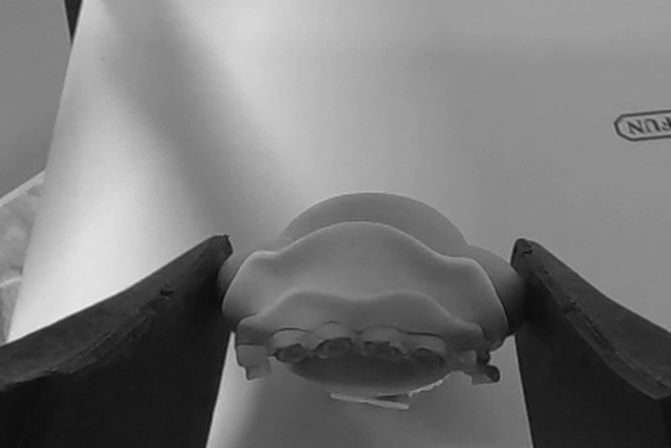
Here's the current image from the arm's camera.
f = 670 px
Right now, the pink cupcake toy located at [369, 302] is 0.044m from the gripper tips.
